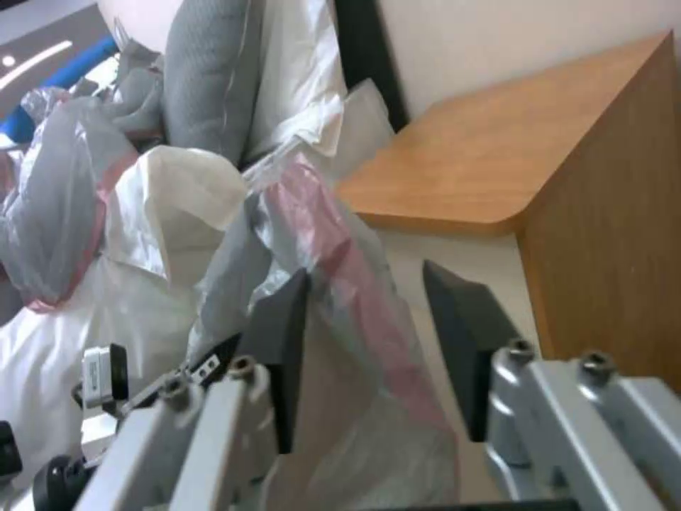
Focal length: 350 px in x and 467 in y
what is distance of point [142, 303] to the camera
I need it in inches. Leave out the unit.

20.3

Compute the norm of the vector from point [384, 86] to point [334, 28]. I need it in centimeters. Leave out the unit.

15.9

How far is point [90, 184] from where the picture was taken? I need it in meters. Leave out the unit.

0.500

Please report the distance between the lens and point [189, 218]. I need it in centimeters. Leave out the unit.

48.2

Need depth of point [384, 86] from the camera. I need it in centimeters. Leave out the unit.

81.1

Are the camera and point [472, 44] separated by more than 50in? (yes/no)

No

